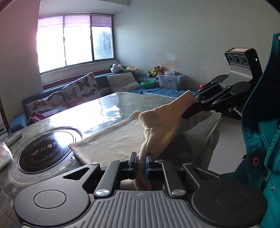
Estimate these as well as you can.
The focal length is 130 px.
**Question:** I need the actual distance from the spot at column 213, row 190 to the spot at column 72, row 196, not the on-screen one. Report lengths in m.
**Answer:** 0.074 m

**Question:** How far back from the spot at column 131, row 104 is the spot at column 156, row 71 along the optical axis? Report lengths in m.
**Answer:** 1.784 m

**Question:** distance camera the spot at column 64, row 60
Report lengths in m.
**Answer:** 2.292 m

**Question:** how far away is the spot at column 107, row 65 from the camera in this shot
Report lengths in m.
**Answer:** 3.022 m

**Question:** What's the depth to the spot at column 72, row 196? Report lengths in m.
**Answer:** 0.051 m

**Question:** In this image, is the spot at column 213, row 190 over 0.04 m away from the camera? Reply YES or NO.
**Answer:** YES

